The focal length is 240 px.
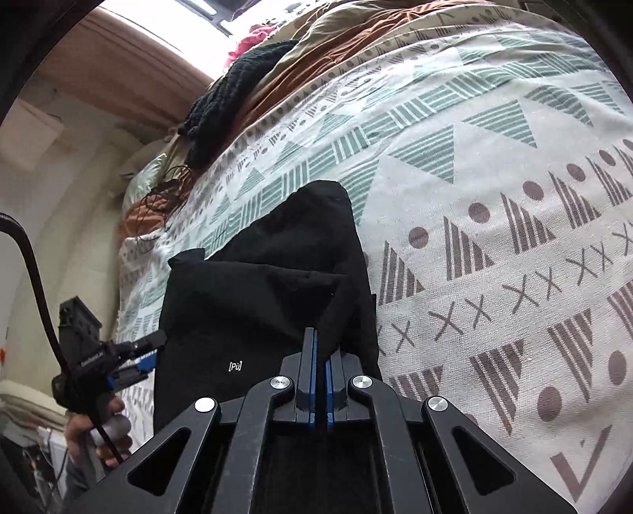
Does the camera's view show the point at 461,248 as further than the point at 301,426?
Yes

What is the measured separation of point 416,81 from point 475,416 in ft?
1.106

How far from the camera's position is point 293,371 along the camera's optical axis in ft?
0.297

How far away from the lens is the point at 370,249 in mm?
167

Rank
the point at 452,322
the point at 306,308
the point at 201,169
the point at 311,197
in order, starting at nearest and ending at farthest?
1. the point at 452,322
2. the point at 306,308
3. the point at 311,197
4. the point at 201,169

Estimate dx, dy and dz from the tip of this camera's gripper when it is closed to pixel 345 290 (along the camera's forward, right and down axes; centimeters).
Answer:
(1.5, 1.4, -2.6)

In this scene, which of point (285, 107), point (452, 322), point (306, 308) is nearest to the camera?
point (452, 322)

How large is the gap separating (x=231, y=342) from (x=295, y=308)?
0.232ft

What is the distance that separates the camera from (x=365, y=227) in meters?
0.179

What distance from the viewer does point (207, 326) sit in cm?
20.6

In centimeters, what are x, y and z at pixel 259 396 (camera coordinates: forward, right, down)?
(7.2, -2.0, 4.1)

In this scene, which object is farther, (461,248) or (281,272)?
(281,272)

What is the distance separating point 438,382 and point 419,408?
41 mm

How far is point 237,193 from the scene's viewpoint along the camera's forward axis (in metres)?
0.380

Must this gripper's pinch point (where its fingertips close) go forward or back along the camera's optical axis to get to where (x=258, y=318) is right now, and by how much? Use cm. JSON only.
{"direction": "forward", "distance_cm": 4.5}

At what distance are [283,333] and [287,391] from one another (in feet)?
0.284

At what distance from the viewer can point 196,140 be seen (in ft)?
1.913

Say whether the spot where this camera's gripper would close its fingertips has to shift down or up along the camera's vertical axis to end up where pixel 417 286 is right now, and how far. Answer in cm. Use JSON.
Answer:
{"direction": "up", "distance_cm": 2.8}

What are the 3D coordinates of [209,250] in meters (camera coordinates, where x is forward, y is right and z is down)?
(0.366, -0.180, -0.035)

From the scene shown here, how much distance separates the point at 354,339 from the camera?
13.1 centimetres

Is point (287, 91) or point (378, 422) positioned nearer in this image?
point (378, 422)

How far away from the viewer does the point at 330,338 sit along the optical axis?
0.122 meters

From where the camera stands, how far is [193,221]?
51.2 cm

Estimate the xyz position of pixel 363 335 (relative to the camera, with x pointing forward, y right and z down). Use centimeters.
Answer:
(13.1, 2.4, 3.5)

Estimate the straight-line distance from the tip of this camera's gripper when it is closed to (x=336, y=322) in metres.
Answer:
0.013

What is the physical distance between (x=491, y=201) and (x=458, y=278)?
58mm

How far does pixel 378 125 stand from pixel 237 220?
0.759ft
